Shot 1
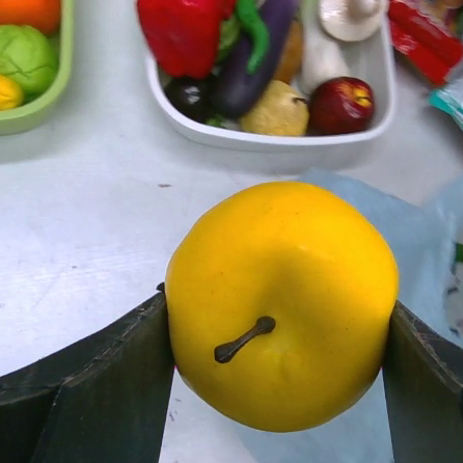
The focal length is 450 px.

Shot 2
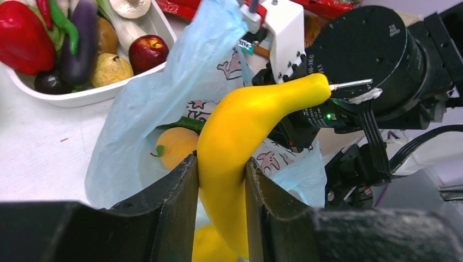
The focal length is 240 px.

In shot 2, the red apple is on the left.
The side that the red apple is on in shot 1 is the right.
